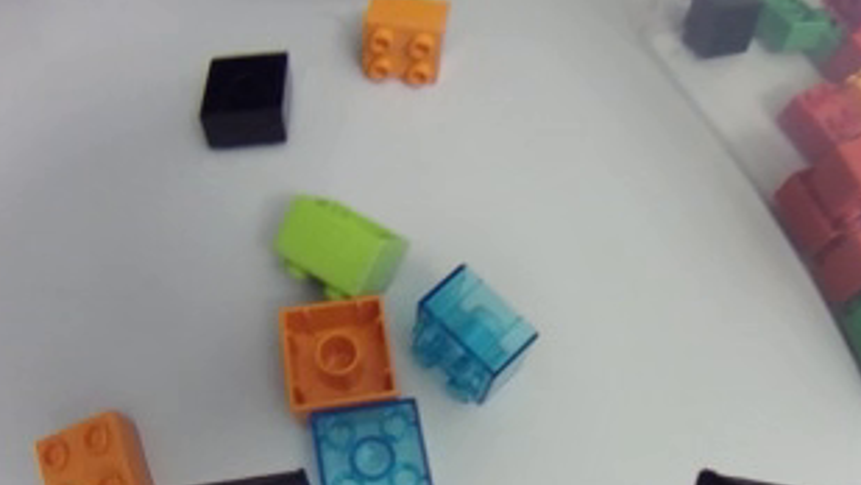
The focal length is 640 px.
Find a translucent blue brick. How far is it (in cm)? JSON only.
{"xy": [469, 333], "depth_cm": 17.9}
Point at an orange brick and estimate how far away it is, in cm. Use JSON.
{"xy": [332, 333], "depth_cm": 18.2}
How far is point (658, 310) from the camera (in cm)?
22.9
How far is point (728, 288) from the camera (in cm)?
23.8
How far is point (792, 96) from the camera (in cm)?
21.5
